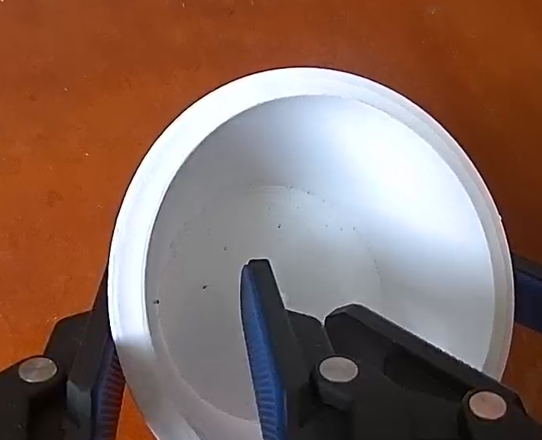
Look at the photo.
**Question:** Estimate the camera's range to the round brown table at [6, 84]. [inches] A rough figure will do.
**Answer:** It's 7 inches away.

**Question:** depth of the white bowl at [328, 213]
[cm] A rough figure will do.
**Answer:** Roughly 16 centimeters from the viewpoint.

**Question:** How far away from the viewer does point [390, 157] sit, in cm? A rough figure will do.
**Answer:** I'd say 14 centimeters.

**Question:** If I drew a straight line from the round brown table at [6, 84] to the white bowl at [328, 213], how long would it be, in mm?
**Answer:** About 129 millimeters, straight-line.

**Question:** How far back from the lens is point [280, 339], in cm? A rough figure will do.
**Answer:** 9 centimeters, roughly.

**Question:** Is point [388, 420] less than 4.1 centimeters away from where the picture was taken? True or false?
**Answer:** false

